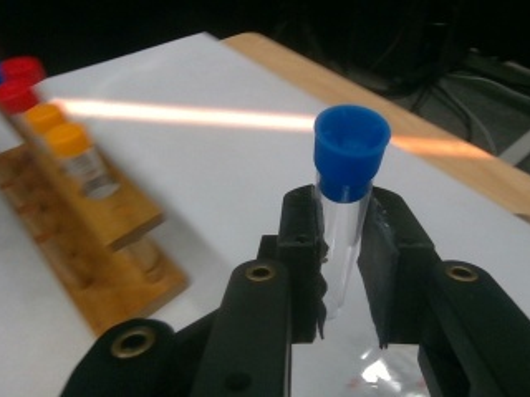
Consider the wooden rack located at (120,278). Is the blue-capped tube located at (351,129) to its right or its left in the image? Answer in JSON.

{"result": "right"}

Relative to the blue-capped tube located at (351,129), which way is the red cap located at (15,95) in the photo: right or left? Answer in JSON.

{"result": "left"}

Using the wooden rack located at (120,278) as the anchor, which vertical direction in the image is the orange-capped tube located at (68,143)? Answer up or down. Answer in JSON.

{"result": "up"}

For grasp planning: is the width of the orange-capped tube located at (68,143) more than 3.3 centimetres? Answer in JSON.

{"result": false}

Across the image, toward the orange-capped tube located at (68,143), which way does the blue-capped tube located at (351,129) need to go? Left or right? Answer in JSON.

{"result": "left"}

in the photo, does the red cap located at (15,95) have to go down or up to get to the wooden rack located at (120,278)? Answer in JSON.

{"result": "down"}

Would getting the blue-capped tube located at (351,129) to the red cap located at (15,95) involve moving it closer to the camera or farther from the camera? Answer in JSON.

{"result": "farther"}

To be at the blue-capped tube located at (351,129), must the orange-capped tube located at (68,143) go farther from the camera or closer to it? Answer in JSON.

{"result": "closer"}

